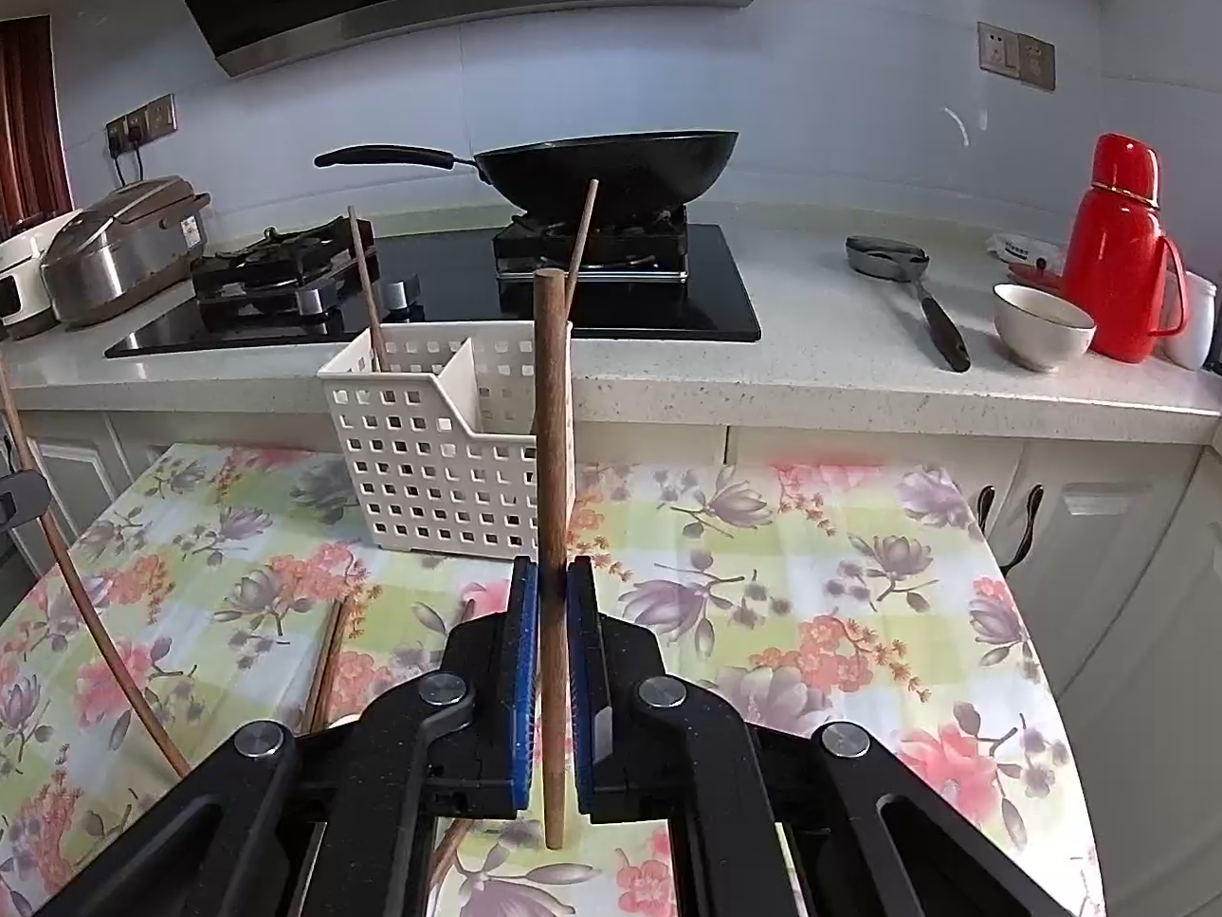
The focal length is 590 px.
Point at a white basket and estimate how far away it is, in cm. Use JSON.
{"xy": [434, 434], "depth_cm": 35.0}
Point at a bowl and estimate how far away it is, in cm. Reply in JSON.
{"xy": [1046, 331], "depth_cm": 35.2}
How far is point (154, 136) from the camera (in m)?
0.958
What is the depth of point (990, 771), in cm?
21.2
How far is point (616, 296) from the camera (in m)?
0.565
